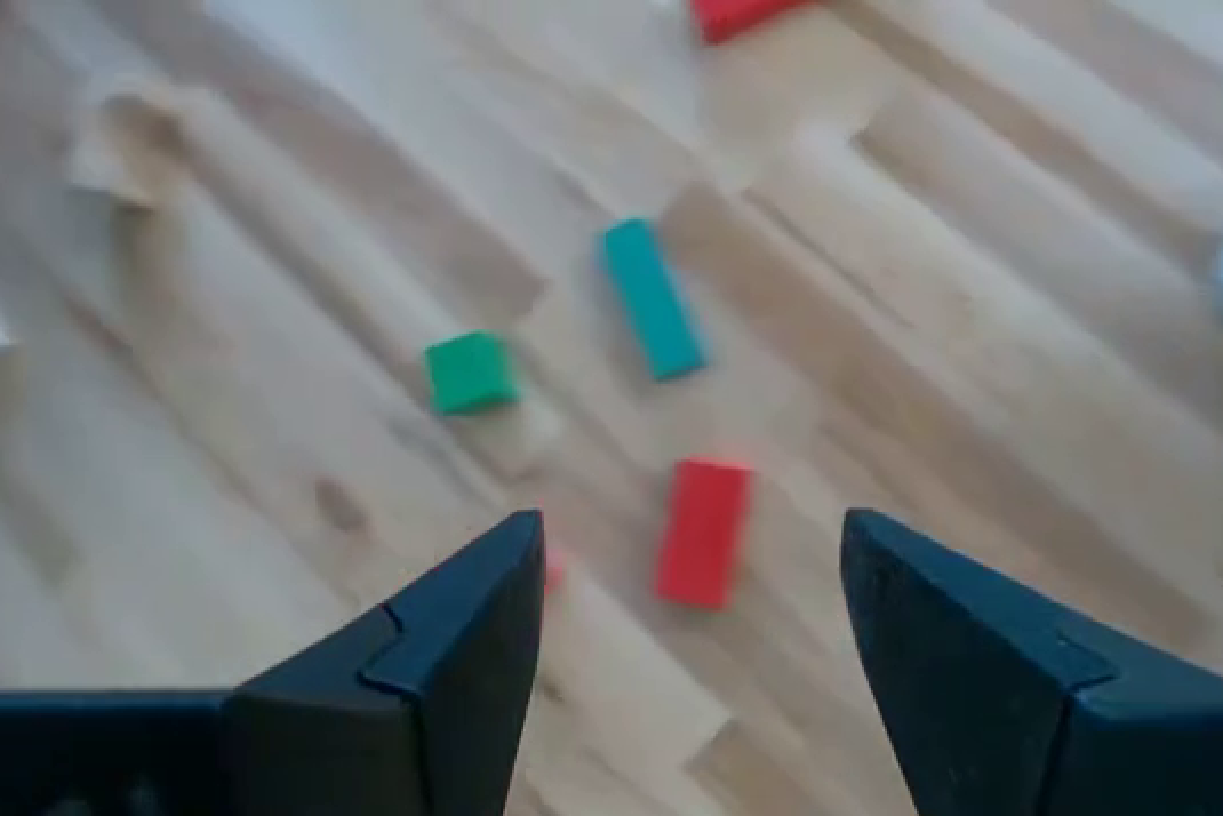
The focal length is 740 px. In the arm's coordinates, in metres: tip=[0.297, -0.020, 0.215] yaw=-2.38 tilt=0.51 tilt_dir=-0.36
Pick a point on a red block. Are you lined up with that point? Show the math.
Red block: at (712, 483)
Spot straight below the gripper: (776, 505)
Gap right in the image ≈ -0.027 m
Gap up in the image ≈ 0.009 m
Image right, in the arm's axes = (cos(yaw), sin(yaw)) = (cos(-2.38), sin(-2.38)) = (-0.724, -0.690)
Image up, in the arm's axes = (-sin(yaw), cos(yaw)) = (0.690, -0.724)
Move = gap right · image right + gap up · image up = -0.027 · (-0.724, -0.690) + 0.009 · (0.690, -0.724) = (0.026, 0.012) m
Target = tip + move = (0.297, -0.020) + (0.026, 0.012) = (0.323, -0.008) m
Distance to move = √(0.026² + 0.012²) = 0.029 m
Lined up (within 0.02 m)? 0.029 ≥ 0.02, so no
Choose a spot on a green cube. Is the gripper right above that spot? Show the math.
Green cube: at (472, 378)
Spot straight below the gripper: (776, 505)
Gap right in the image ≈ -0.131 m
Gap up in the image ≈ 0.056 m
Image right, in the arm's axes = (cos(yaw), sin(yaw)) = (cos(-2.38), sin(-2.38)) = (-0.724, -0.690)
Image up, in the arm's axes = (-sin(yaw), cos(yaw)) = (0.690, -0.724)
Move = gap right · image right + gap up · image up = -0.131 · (-0.724, -0.690) + 0.056 · (0.690, -0.724) = (0.133, 0.050) m
Target = tip + move = (0.297, -0.020) + (0.133, 0.050) = (0.430, 0.030) m
Distance to move = √(0.133² + 0.050²) = 0.142 m
Lined up (within 0.02 m)? 0.142 ≥ 0.02, so no
